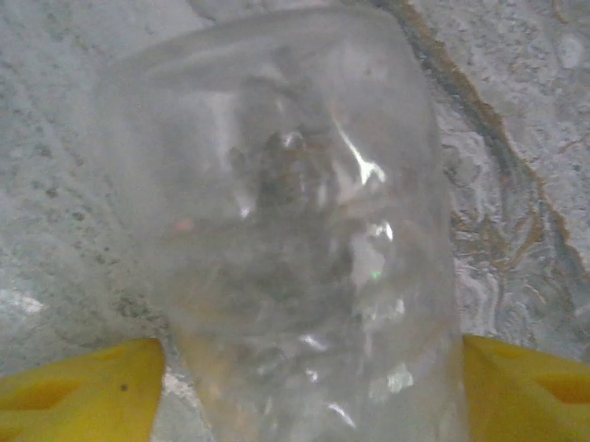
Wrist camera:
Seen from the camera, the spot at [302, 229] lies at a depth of 106 mm.
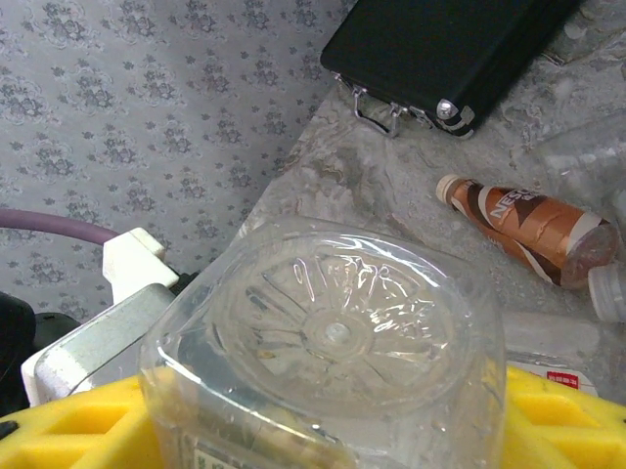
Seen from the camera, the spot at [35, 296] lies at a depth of 613 mm.
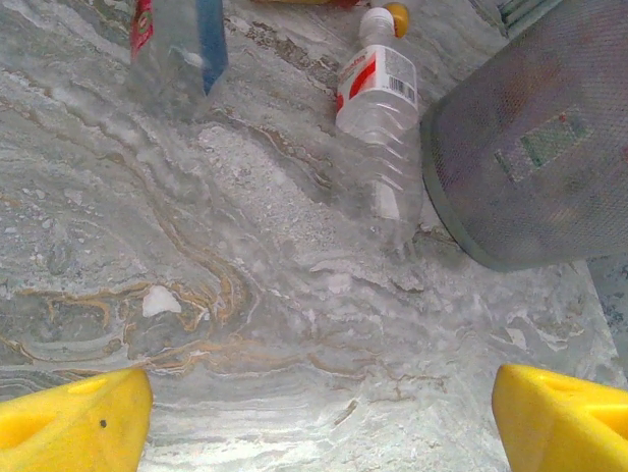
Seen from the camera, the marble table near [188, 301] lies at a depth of 241 mm.
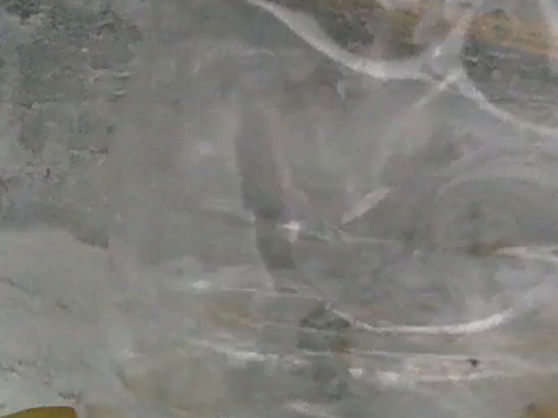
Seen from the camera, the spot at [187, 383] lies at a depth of 106 mm.
